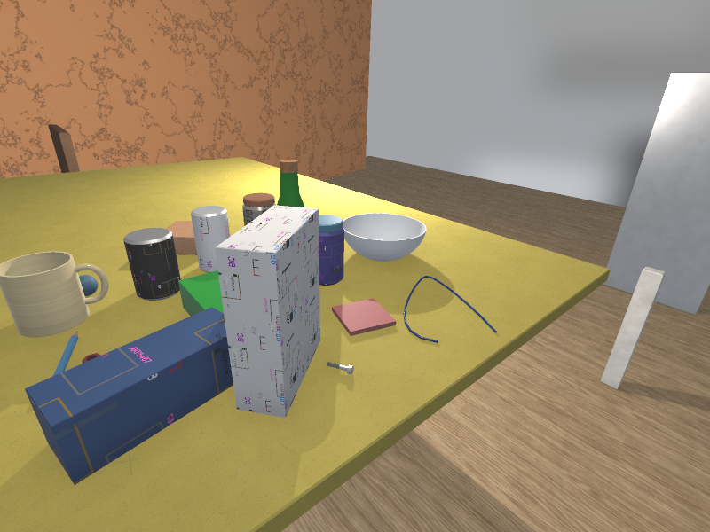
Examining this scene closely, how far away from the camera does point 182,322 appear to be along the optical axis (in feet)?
1.553

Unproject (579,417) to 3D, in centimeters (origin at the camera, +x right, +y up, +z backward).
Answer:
(81.6, -54.9, -139.3)

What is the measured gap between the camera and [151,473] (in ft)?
1.214

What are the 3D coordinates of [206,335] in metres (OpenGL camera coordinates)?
(-0.174, -0.082, -0.450)

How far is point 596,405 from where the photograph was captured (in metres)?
1.448

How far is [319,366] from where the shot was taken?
518 millimetres

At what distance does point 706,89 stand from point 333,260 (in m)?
2.197

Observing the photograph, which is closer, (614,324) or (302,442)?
(302,442)

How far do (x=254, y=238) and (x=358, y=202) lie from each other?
91.9 centimetres

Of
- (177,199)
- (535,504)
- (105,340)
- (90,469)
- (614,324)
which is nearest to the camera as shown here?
(90,469)

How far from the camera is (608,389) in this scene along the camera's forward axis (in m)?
1.528

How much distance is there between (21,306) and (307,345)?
40.9cm

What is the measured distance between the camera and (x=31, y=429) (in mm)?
412

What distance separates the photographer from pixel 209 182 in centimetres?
148.3

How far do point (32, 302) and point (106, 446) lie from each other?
0.297 meters

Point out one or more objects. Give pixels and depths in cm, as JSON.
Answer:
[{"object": "jar", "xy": [331, 249], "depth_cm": 69.7}, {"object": "mug", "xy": [47, 293], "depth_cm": 54.3}, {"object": "can", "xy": [209, 234], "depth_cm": 72.9}]

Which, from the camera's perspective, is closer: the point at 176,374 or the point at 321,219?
the point at 176,374

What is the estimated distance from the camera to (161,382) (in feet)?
1.304
